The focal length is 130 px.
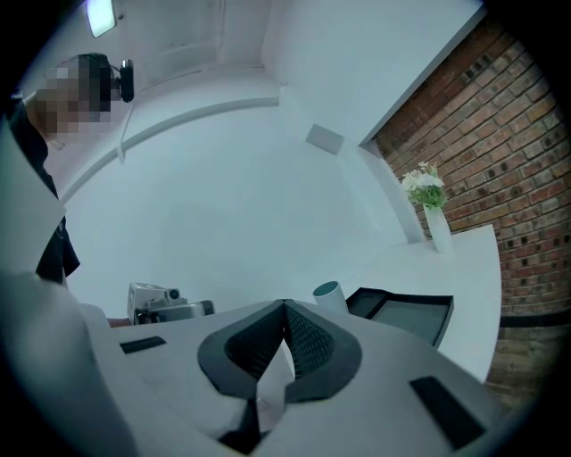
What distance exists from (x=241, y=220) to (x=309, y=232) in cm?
32.4

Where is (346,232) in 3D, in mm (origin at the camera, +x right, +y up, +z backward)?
(327, -16, -692)

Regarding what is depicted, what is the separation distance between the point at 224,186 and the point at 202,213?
0.170 metres

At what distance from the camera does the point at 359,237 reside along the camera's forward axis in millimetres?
703

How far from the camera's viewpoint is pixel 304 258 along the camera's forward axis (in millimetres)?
612

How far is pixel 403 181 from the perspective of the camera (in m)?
0.385

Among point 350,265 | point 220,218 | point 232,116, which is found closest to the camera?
point 220,218

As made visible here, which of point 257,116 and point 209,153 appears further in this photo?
point 257,116

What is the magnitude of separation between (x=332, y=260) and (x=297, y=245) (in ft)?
0.638

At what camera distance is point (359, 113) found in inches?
22.31

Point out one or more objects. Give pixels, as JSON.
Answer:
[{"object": "cup", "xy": [330, 294]}]

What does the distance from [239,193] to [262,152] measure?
0.983 ft

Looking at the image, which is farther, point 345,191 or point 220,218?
point 345,191

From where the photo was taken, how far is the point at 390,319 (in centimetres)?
24.5

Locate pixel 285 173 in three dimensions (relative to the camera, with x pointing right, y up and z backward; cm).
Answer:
(-0.2, 30.6, -70.2)

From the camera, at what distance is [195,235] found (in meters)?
0.530

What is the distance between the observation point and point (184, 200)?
1.803 ft

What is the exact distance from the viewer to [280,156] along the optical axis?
72.5 cm
